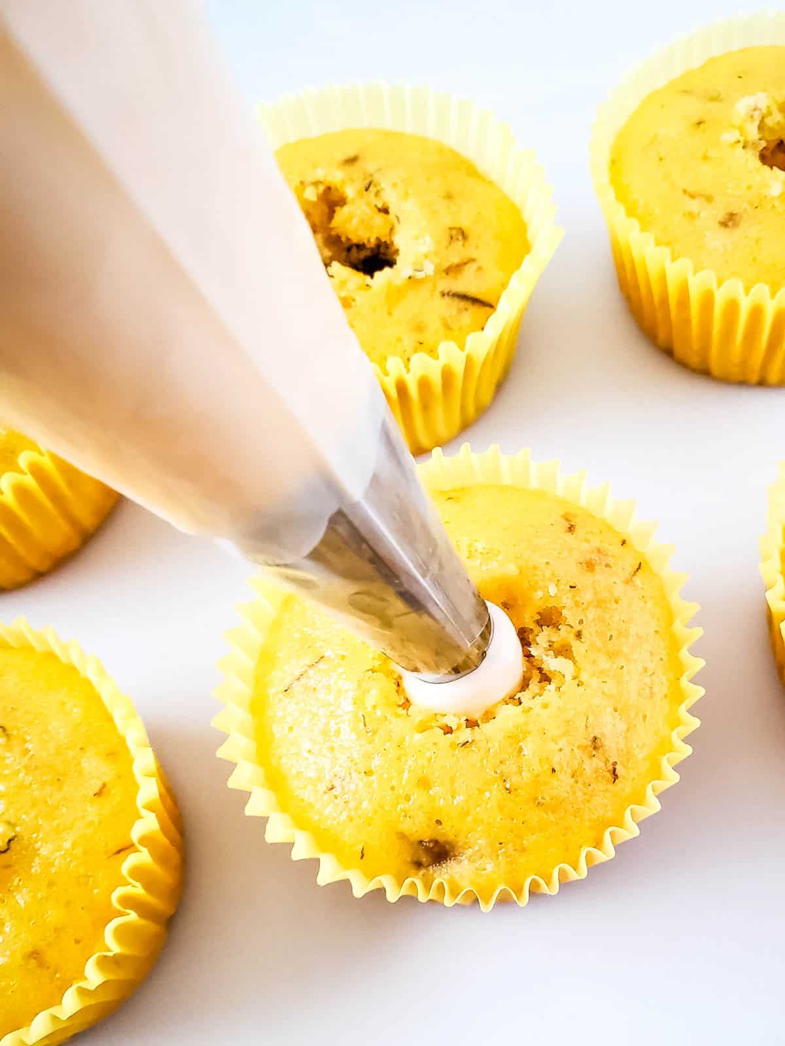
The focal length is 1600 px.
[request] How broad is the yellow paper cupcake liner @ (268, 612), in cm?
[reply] 7.3 centimeters.
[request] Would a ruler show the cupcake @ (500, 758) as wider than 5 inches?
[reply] No.
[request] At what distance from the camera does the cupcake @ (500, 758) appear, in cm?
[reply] 21.6 centimeters.
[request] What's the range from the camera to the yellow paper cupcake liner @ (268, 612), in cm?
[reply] 24.3 centimeters.
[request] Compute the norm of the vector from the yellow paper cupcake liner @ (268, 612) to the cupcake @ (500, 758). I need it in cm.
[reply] 4.6 centimeters.
